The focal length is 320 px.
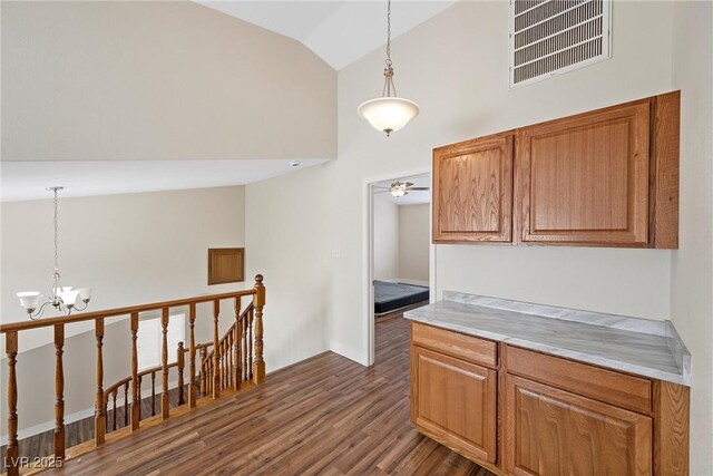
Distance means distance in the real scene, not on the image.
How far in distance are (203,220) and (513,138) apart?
5.16m

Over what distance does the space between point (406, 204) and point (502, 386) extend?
288 inches

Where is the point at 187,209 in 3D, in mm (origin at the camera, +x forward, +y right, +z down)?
(5477, -2873, -493)

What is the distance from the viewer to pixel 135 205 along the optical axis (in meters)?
4.96

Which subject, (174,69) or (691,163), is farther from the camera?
(174,69)

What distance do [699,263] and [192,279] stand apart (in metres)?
5.97

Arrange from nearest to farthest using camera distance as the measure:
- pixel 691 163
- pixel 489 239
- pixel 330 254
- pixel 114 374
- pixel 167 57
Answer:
1. pixel 691 163
2. pixel 489 239
3. pixel 167 57
4. pixel 330 254
5. pixel 114 374

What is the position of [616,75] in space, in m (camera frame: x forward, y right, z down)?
(1.95, 1.58, -0.99)

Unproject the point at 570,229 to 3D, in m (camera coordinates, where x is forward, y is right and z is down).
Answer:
(1.80, 1.20, -0.05)

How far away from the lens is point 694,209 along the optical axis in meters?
1.18

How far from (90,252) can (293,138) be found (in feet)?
11.6

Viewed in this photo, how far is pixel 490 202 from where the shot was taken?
84.0 inches

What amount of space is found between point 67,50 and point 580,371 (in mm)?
3769

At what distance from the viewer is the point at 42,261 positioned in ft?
13.9

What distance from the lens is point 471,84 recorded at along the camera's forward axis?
8.64 ft

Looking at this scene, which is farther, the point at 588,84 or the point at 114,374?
the point at 114,374

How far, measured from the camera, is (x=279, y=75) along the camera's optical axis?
342cm

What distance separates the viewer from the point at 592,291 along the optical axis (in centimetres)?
203

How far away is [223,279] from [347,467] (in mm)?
4528

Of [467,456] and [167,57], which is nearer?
[467,456]

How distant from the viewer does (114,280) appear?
478cm

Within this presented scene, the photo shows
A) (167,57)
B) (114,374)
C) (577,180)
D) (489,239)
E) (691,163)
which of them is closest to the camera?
(691,163)

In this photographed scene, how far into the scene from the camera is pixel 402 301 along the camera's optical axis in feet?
19.6
